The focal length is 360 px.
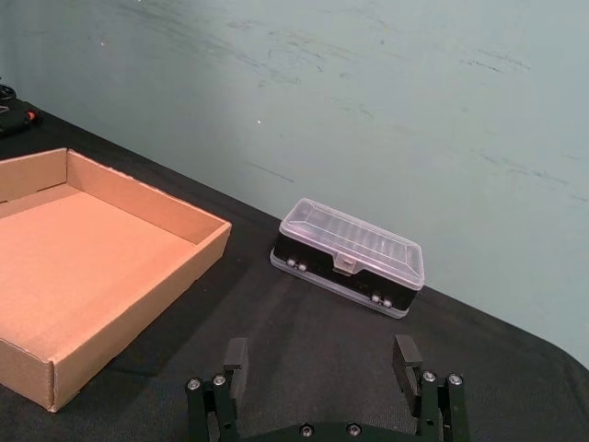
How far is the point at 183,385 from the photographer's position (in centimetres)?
23.6

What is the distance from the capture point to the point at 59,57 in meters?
0.841

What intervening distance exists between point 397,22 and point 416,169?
9.72 inches

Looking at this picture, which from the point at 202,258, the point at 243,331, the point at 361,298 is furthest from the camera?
the point at 361,298

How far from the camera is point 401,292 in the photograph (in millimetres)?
359

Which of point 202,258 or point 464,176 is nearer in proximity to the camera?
point 202,258

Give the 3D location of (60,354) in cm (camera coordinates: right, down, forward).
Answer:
(-11.8, 6.8, 18.2)

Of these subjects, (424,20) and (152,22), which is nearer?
(424,20)

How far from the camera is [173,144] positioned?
2.676ft

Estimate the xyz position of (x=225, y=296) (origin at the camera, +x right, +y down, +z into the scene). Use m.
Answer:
(-0.061, 0.066, 0.323)

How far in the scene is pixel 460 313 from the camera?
0.424 metres

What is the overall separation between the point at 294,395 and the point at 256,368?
1.30 inches

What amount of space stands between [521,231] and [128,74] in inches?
33.54

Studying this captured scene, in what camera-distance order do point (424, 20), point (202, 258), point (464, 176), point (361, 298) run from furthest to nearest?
point (464, 176) → point (424, 20) → point (361, 298) → point (202, 258)

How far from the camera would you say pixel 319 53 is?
25.34 inches

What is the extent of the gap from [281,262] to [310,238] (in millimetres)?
43

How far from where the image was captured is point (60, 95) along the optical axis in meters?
0.880

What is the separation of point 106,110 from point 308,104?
1.642ft

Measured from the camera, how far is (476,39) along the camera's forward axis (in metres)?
0.558

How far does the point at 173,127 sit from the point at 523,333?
73.9 cm

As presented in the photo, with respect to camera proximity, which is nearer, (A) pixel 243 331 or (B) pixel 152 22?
(A) pixel 243 331

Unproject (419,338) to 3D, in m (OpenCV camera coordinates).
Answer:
(0.125, 0.117, 0.361)

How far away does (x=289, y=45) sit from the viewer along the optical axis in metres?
0.657
